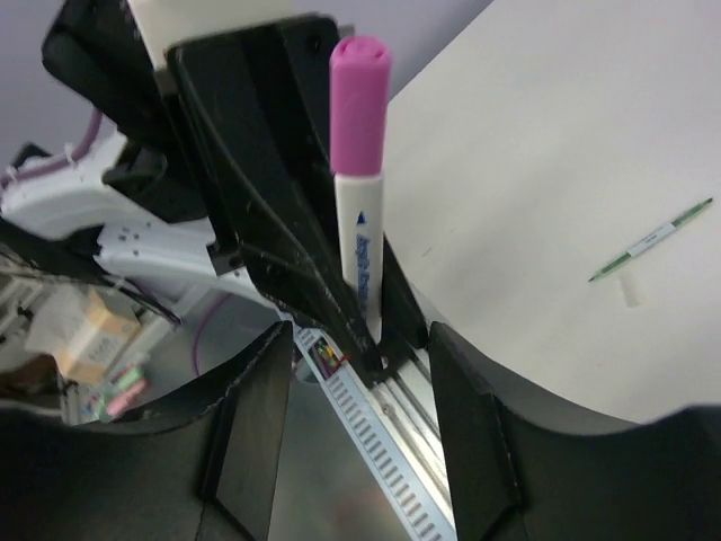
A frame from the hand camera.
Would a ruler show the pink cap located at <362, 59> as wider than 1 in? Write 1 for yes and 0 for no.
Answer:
0
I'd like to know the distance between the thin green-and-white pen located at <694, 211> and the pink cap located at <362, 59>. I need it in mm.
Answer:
475 mm
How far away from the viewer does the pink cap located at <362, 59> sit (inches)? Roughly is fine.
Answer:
3 in
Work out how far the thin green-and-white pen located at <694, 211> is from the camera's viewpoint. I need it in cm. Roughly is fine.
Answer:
43 cm
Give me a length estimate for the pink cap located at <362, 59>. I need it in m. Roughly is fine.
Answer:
0.03 m
